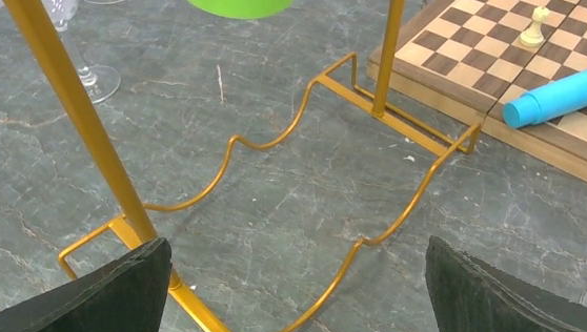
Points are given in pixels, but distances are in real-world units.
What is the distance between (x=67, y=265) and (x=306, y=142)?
0.242 meters

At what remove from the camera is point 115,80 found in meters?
0.538

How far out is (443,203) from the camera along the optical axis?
1.323ft

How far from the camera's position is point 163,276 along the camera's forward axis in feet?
0.461

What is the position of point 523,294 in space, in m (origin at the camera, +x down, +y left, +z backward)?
(0.027, -0.048, -0.091)

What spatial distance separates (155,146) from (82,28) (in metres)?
0.257

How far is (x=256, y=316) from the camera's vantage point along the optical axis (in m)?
0.343

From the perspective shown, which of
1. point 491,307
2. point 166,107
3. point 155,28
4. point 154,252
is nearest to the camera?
point 491,307

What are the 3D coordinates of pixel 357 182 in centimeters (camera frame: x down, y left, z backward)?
(1.6, -6.0, -42.4)

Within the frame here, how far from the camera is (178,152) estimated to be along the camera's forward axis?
0.460 meters

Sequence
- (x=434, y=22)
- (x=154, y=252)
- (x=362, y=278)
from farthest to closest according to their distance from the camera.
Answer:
1. (x=434, y=22)
2. (x=362, y=278)
3. (x=154, y=252)

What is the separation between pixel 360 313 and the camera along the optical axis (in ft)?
1.119

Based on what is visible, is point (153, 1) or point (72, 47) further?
point (153, 1)

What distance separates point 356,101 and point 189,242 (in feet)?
0.700

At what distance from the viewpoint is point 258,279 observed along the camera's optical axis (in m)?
0.364

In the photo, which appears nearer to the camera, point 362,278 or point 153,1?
point 362,278

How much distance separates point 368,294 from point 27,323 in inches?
11.87

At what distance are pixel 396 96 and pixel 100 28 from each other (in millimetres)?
396

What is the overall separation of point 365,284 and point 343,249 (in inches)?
1.42

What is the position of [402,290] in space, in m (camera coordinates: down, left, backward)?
(0.098, -0.086, -0.351)

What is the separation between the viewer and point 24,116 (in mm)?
507

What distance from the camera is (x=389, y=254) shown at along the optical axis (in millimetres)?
372

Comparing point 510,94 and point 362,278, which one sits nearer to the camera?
point 362,278
